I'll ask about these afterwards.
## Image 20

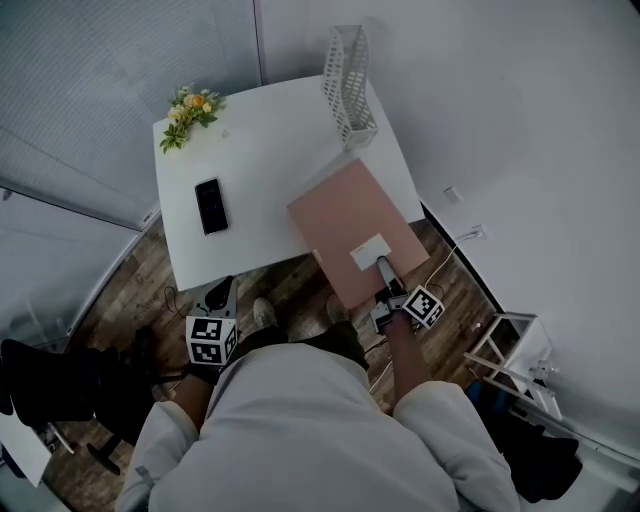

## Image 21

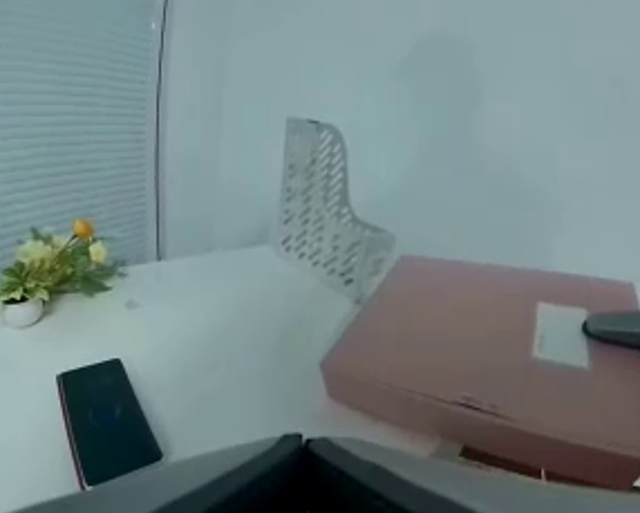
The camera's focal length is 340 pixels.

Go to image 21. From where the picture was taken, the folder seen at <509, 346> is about 31.2 centimetres away.
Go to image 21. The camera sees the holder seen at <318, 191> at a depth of 66.2 centimetres.
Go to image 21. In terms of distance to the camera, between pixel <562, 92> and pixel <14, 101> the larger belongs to pixel <562, 92>.
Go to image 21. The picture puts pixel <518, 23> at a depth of 72.7 centimetres.
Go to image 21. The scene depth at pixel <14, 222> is 56.7 centimetres.
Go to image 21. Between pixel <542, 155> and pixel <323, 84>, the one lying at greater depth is pixel <323, 84>.
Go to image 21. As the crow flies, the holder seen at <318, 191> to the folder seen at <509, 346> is 45.6 centimetres.
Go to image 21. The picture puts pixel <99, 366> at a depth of 33.1 centimetres.
